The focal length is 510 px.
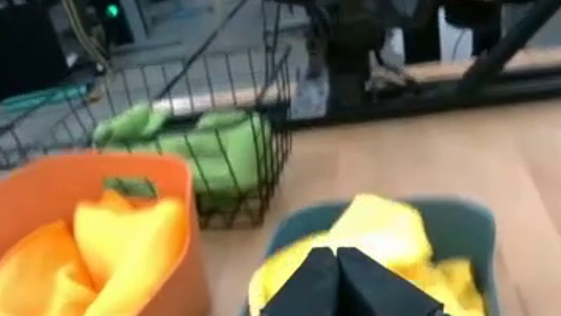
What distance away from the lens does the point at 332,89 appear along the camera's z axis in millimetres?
707

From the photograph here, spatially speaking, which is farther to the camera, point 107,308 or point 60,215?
point 60,215

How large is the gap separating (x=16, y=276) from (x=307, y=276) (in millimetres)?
392

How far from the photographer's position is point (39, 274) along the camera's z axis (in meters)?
0.411

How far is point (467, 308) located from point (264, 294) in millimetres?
127

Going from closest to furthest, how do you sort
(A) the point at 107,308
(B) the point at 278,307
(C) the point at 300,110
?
(B) the point at 278,307 → (A) the point at 107,308 → (C) the point at 300,110

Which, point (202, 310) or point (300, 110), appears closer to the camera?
point (202, 310)

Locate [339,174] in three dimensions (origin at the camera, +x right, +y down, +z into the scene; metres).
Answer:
(0.067, 0.020, 0.579)

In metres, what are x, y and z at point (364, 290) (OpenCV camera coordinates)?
(0.014, 0.022, 0.084)

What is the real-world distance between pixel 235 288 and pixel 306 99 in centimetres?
35.0

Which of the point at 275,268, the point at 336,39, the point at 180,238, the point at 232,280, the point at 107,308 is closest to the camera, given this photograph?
the point at 275,268

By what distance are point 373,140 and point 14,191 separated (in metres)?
0.401

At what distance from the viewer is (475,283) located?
333mm

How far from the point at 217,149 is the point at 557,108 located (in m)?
0.418

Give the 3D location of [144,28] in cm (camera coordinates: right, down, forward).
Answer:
(-127.5, -121.0, 490.3)

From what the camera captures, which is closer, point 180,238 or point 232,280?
point 180,238

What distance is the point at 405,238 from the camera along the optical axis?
0.304m

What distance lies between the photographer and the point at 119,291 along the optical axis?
1.184 feet

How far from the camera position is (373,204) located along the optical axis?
0.346 meters

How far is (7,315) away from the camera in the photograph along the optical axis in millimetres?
376

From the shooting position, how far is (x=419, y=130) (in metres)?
0.633

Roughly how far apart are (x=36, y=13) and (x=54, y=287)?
421.6 cm

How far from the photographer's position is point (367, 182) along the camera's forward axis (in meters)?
0.553
